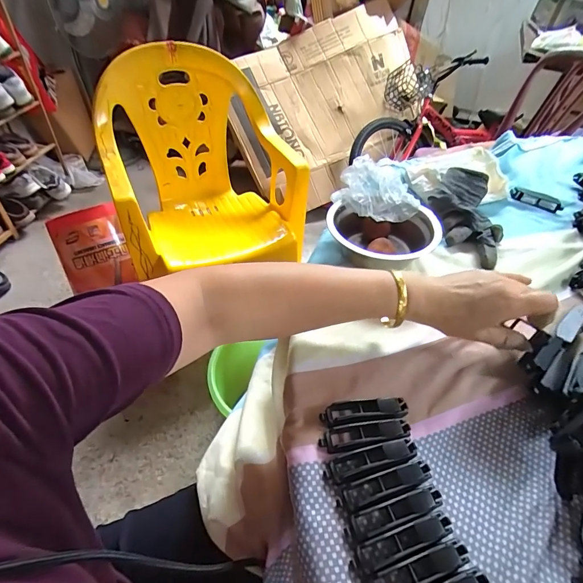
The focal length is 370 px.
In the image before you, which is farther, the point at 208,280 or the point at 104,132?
the point at 104,132

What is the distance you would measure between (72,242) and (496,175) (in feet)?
3.796

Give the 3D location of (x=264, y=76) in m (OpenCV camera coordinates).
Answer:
(-0.161, -1.278, 2.182)

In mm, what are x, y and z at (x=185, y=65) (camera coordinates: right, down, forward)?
(-358, -767, 1243)

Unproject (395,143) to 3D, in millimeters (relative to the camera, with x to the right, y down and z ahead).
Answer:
(592, -842, 2092)

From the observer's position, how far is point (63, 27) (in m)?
2.120

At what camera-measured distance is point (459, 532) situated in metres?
0.271

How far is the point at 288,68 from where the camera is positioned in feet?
7.001

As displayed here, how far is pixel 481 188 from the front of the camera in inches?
21.68

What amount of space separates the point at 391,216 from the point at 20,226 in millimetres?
1979

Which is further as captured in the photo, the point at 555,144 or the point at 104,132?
the point at 104,132

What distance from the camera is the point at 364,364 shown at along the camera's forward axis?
1.190ft

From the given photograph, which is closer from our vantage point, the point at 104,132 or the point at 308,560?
the point at 308,560

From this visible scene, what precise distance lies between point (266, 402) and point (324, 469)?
0.469 ft

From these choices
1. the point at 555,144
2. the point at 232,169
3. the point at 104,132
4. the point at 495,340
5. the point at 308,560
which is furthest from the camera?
the point at 232,169

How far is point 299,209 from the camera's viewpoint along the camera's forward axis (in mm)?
1221

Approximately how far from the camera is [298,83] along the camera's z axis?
6.867 ft

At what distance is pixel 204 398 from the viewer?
1182 millimetres

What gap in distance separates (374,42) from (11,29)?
74.66 inches

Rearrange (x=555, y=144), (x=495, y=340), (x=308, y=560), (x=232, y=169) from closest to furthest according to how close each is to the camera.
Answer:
(x=308, y=560), (x=495, y=340), (x=555, y=144), (x=232, y=169)

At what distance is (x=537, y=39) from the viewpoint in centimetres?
166.7

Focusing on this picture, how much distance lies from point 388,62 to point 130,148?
5.810 ft

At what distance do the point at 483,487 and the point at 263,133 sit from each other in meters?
1.259
